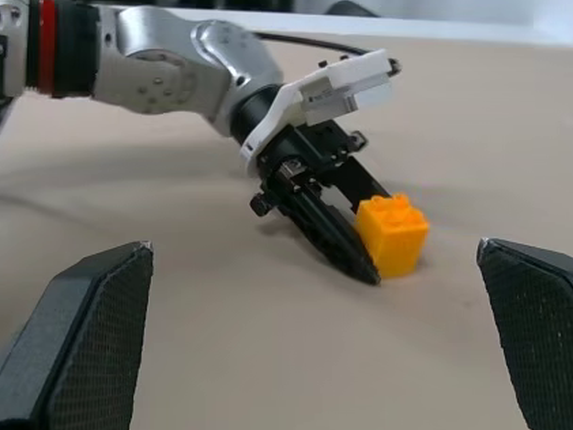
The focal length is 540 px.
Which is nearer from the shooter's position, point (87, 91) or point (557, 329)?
point (557, 329)

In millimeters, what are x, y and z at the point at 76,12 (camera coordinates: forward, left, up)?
(313, 126, 121)

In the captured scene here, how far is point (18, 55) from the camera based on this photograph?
0.30m

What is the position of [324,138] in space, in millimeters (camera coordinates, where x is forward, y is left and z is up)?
(348, -25, 50)

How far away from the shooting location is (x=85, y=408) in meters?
0.07

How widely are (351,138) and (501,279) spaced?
27.4 centimetres

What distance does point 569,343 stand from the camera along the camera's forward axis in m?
0.08

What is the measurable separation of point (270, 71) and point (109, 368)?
0.31 meters

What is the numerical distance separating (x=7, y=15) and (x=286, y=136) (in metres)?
0.17

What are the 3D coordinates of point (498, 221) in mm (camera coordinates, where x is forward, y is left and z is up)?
(420, -164, -5)

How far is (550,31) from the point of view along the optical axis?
934mm

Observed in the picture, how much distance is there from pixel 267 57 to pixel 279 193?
0.332 ft

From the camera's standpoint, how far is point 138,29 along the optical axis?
12.87 inches

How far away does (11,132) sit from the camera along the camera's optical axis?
43.8cm

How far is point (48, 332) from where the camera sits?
0.218ft

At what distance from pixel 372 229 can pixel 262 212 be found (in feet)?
0.24

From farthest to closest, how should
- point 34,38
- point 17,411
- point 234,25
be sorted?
1. point 234,25
2. point 34,38
3. point 17,411

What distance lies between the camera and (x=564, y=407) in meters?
0.08

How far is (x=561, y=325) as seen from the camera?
0.255 ft

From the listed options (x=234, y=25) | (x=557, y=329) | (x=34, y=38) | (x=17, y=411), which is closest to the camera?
(x=17, y=411)

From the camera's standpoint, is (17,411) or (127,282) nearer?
(17,411)

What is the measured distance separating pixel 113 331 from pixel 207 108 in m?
0.30

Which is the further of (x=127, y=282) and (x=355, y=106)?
(x=355, y=106)
